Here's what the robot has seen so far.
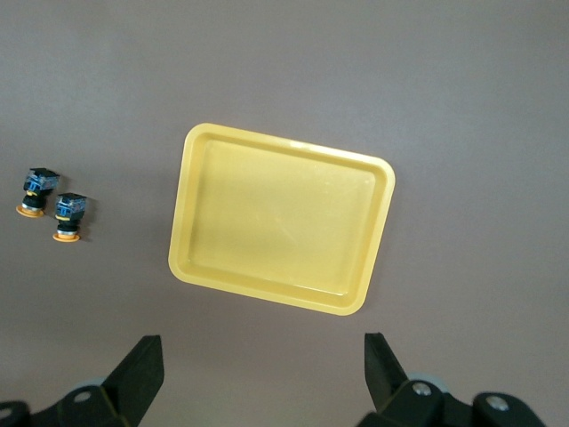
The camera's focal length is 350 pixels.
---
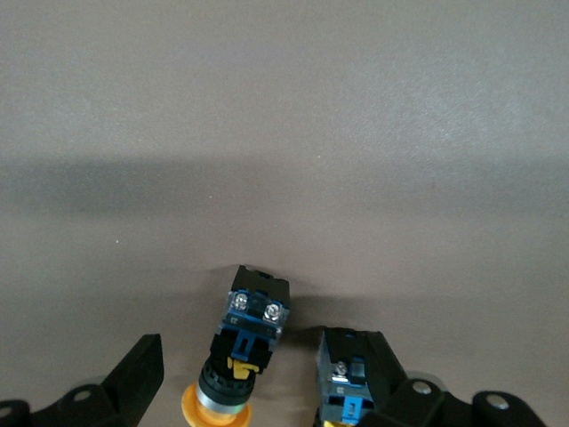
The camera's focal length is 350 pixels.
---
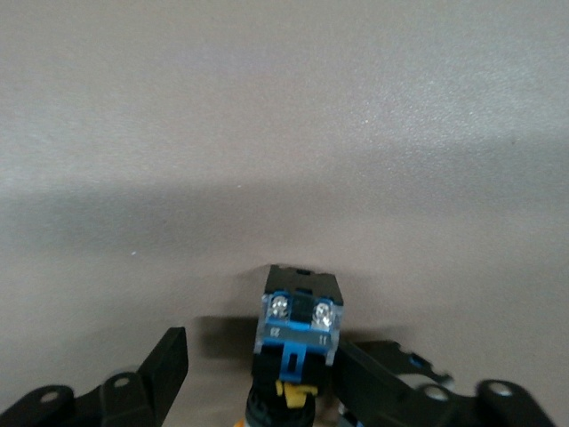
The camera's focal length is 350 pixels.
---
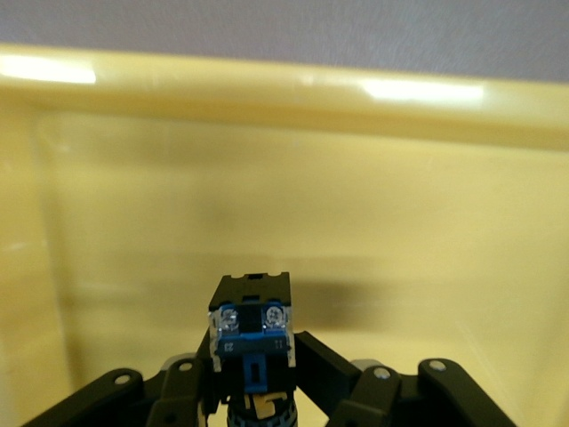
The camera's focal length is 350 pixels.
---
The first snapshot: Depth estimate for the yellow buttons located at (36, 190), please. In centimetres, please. 56.1 cm.
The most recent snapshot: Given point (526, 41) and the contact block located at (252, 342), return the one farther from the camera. Point (526, 41).
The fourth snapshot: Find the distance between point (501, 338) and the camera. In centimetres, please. 17.7 cm.
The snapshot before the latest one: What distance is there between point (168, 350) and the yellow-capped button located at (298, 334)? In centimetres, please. 5.3 cm.
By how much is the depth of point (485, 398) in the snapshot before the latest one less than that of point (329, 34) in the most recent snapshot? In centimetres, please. 4.7 cm.
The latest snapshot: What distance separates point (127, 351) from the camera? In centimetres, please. 19.6 cm.
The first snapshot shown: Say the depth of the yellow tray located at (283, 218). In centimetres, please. 57.5 cm.
